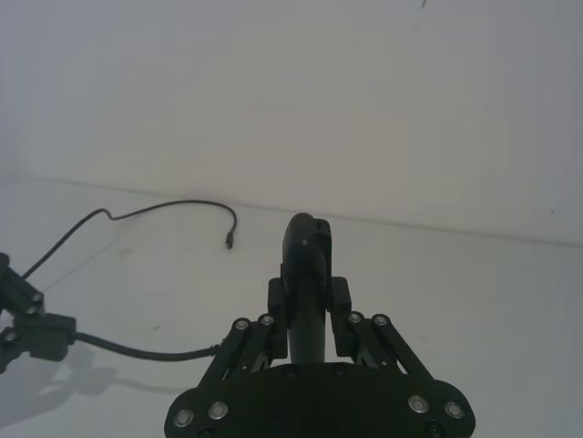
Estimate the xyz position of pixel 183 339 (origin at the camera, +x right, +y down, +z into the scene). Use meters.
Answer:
(-0.117, 0.129, 0.380)

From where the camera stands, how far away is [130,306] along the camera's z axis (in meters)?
0.418

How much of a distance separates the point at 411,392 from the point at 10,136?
82.5cm

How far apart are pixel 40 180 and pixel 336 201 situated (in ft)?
1.898

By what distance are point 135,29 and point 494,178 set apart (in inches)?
23.20

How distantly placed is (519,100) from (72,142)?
2.412 feet

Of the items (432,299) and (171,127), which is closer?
(432,299)

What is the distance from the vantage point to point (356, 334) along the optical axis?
14.5cm

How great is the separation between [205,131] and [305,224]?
487 millimetres

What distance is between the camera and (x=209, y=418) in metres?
0.096

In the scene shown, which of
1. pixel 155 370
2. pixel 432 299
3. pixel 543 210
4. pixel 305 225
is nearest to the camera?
pixel 305 225

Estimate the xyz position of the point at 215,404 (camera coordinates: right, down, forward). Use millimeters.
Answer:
(-22, 53, 101)

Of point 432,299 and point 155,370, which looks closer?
point 155,370

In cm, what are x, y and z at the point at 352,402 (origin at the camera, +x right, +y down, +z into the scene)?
(1.7, 5.2, 10.1)

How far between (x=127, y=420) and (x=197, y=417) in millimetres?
267

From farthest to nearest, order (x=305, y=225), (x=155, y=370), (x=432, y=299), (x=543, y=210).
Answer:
(x=543, y=210) > (x=432, y=299) > (x=155, y=370) > (x=305, y=225)

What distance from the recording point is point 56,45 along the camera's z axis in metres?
0.564

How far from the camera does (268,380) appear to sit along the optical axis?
0.359 ft

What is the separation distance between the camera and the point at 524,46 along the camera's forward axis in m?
0.456

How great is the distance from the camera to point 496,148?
52.4 centimetres

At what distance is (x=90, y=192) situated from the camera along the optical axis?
0.640 metres

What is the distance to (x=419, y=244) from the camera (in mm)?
555

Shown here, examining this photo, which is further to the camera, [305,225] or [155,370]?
[155,370]
